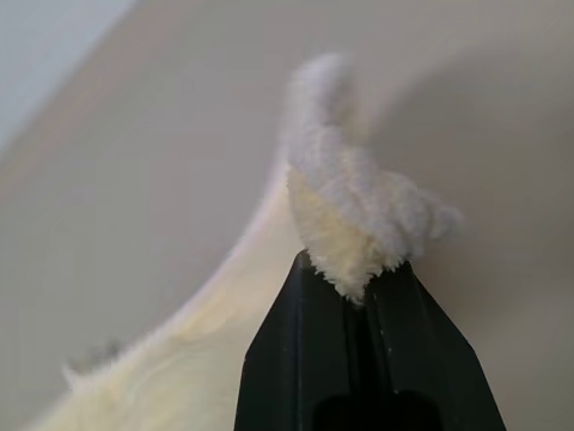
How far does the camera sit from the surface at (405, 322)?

approximately 65 mm

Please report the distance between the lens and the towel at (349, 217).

approximately 75 mm

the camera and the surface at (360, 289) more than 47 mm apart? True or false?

true

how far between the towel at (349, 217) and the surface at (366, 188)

approximately 6 mm

